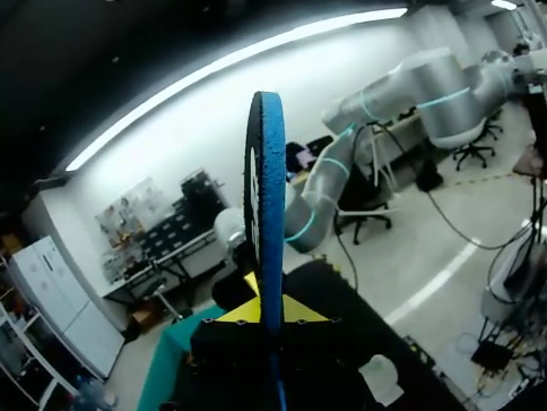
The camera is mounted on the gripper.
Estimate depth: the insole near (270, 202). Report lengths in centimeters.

6.9 centimeters, roughly.

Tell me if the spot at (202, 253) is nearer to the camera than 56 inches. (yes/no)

No.

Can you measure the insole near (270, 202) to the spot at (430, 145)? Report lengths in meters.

Approximately 4.350 meters.

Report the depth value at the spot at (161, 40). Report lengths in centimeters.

Looks like 228.7 centimeters.

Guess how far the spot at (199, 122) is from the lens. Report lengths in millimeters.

I'd estimate 3010 millimeters.

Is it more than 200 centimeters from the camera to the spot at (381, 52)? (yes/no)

Yes.

